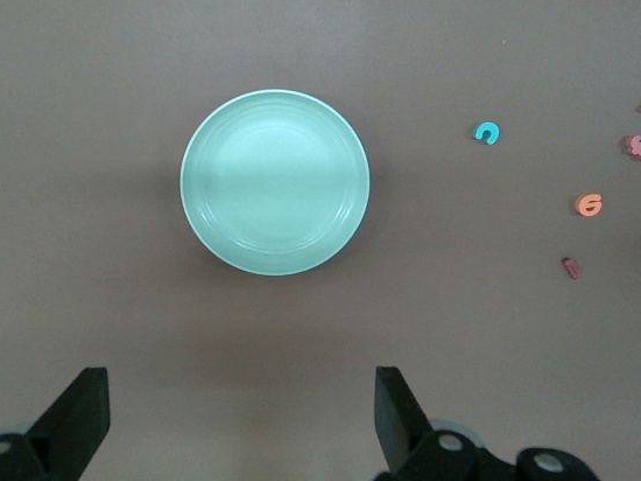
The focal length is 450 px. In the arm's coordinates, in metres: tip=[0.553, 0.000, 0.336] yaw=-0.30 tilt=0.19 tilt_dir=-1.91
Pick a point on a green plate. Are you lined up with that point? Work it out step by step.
Green plate: at (274, 172)
Where the gripper would land: (264, 176)
Gap right in the picture ≈ 0.011 m
Gap up in the picture ≈ 0.004 m
Picture right, in the arm's axes = (cos(yaw), sin(yaw)) = (cos(-0.30), sin(-0.30)) = (0.955, -0.296)
Picture up, in the arm's axes = (-sin(yaw), cos(yaw)) = (0.296, 0.955)
Move = gap right × picture right + gap up × picture up = 0.011 × (0.955, -0.296) + 0.004 × (0.296, 0.955) = (0.012, 0.001) m
Goal = tip + move = (0.553, 0.000) + (0.012, 0.001) = (0.565, 0.001) m
Distance to move = √(0.012² + 0.001²) = 0.012 m
Lined up (within 0.02 m)? 0.012 < 0.02, so yes
